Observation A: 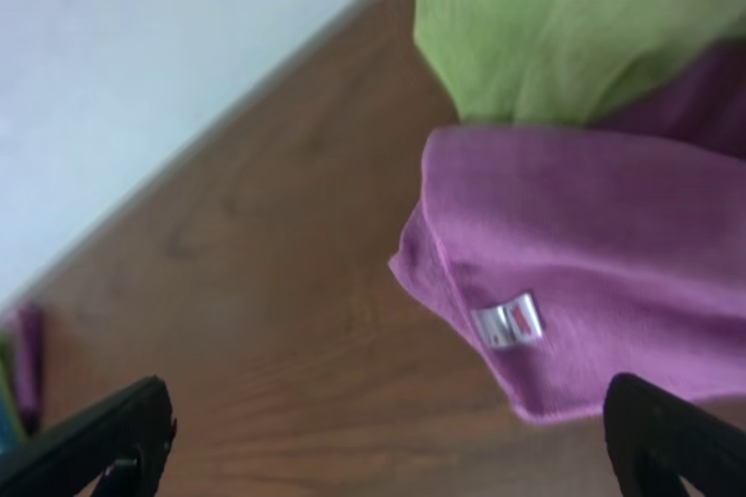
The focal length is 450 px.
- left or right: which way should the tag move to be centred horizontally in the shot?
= left
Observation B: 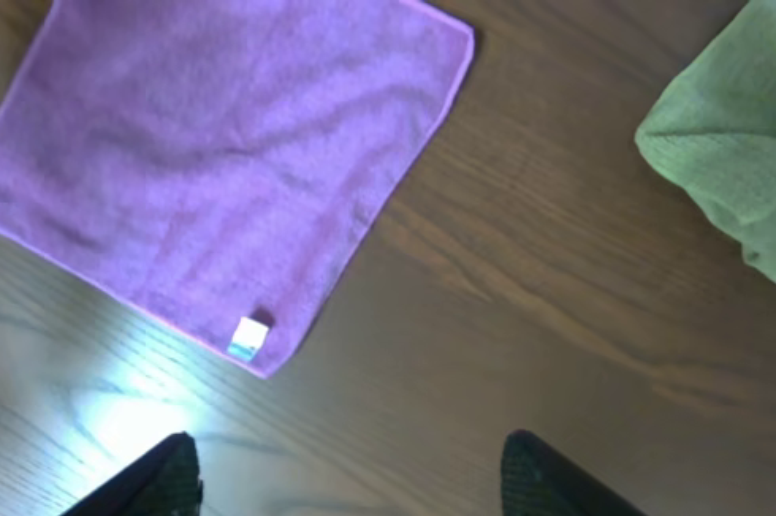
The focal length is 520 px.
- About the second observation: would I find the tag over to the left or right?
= left
